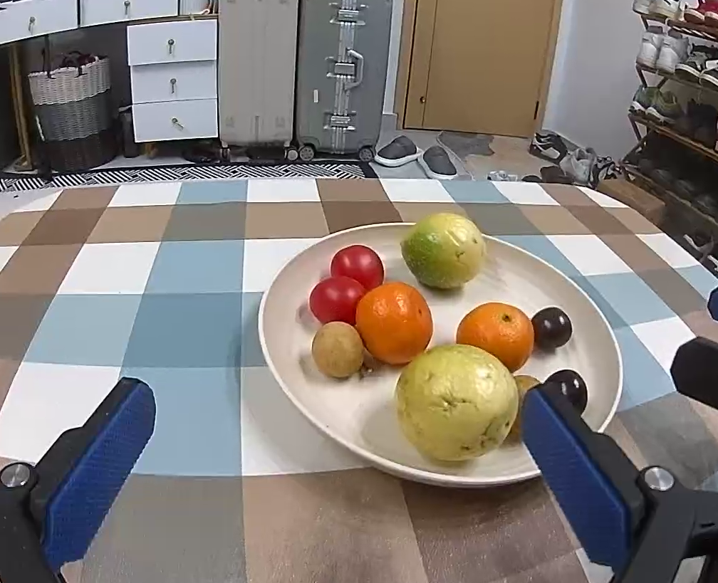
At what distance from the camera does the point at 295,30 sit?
1.52 m

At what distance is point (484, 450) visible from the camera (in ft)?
0.60

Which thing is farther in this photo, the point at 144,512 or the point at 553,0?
the point at 553,0

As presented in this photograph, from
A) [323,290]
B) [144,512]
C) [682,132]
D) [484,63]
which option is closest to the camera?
[144,512]

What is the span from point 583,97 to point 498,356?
2586 millimetres

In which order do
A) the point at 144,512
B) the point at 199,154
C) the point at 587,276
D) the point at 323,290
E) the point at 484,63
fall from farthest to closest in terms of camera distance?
1. the point at 484,63
2. the point at 199,154
3. the point at 587,276
4. the point at 323,290
5. the point at 144,512

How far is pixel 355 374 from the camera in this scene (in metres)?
0.25

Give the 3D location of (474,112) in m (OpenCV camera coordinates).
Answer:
(0.710, -1.067, 2.418)

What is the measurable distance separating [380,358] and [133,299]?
18.1cm

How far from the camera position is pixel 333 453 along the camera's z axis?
0.696 feet

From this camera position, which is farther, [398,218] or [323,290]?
[398,218]

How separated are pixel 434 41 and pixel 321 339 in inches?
93.96

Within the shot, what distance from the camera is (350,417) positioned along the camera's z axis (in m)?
0.23

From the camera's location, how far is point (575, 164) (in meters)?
2.07

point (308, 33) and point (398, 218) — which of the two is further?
point (308, 33)

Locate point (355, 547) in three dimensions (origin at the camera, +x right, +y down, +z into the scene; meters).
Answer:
(0.000, 0.115, 0.171)

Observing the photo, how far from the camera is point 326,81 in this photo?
1.64 metres

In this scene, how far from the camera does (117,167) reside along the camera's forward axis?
1712mm

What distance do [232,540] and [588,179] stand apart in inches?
88.17

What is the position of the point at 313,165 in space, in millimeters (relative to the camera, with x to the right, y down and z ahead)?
(-194, -546, 1837)

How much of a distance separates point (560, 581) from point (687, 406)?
0.571ft

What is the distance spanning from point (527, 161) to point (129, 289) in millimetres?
2422

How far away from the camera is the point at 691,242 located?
1422 mm
